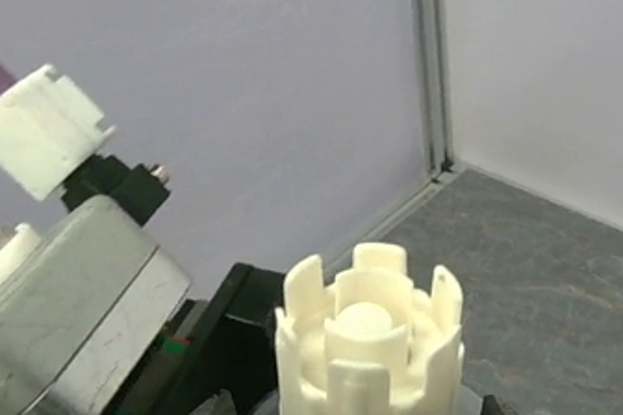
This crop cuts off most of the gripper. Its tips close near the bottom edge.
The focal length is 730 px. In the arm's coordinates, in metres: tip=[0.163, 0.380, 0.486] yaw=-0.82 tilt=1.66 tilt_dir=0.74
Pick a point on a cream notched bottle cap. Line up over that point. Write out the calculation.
Cream notched bottle cap: at (368, 343)
Going straight down, the gripper lands at: (358, 413)
Gap right in the image ≈ 0.007 m
Gap up in the image ≈ -0.016 m, after correcting for the viewing angle (in raw pixels, the point is above the landing spot)
Image right, in the arm's axes = (cos(yaw), sin(yaw)) = (cos(-0.82), sin(-0.82)) = (0.682, -0.731)
Image up, in the arm's axes = (-sin(yaw), cos(yaw)) = (0.731, 0.682)
Move = gap right × image right + gap up × image up = 0.007 × (0.682, -0.731) + (-0.016) × (0.731, 0.682) = (-0.007, -0.016) m
Goal = tip + move = (0.163, 0.380) + (-0.007, -0.016) = (0.156, 0.364) m
Length of the move = √((-0.007)² + (-0.016)²) = 0.017 m
Already lined up (within 0.02 m)? 0.017 < 0.02, so yes
